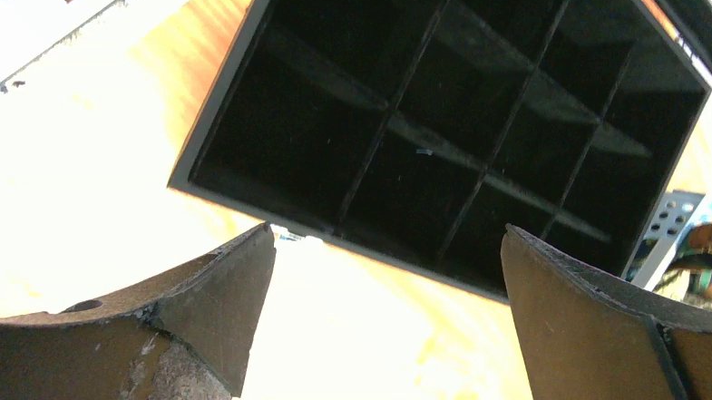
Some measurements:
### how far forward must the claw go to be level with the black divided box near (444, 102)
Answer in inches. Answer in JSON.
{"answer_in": 5.9}

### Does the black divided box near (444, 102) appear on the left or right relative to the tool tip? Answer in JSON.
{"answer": "right"}

